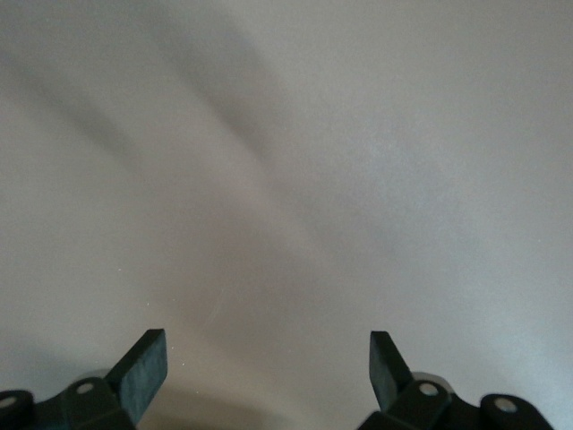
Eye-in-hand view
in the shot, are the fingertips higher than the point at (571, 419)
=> Yes.
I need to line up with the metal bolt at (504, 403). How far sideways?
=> Something like 7.0 cm to the right.
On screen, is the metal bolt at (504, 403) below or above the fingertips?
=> The metal bolt at (504, 403) appears below the fingertips in the frame.
